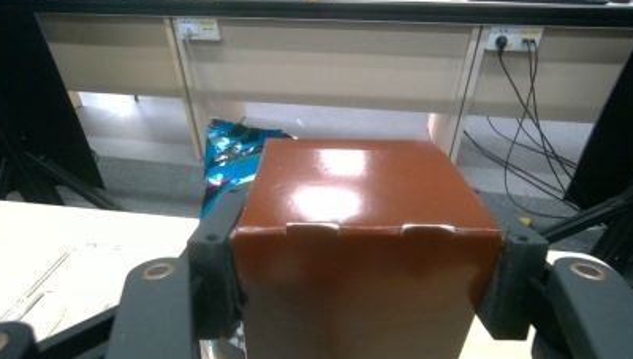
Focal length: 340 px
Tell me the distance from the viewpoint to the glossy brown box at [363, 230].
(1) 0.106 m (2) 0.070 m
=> (2)
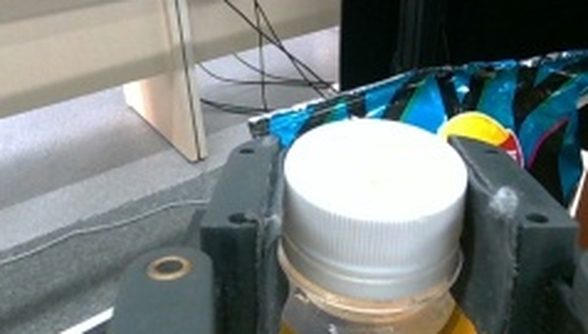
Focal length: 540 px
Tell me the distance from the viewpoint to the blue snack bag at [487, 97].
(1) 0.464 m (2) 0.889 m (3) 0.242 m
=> (3)
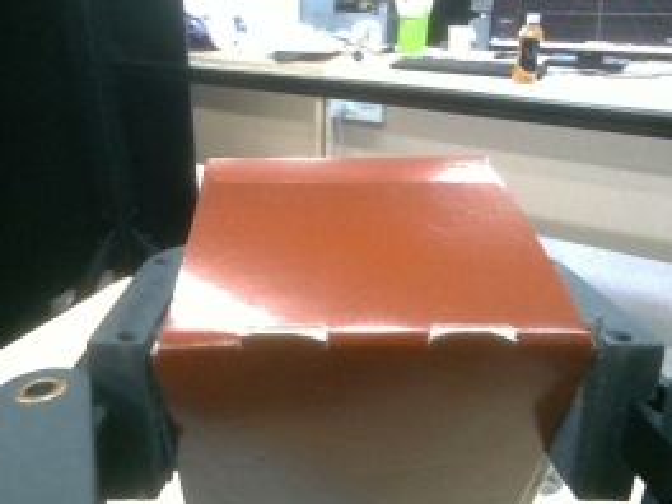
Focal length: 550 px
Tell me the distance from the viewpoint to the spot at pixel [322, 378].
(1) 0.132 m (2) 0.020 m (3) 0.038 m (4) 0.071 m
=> (4)
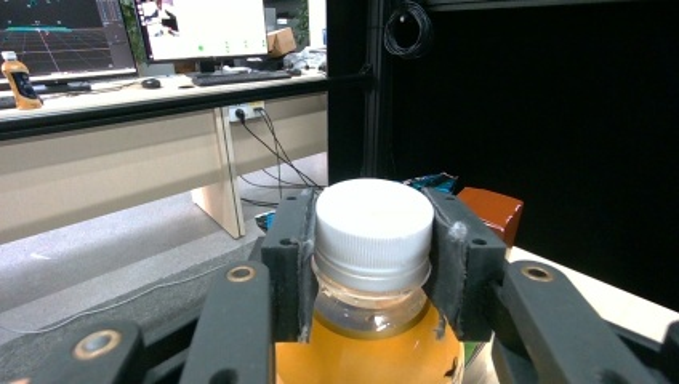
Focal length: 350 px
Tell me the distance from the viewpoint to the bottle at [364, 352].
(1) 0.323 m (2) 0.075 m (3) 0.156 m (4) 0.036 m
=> (2)
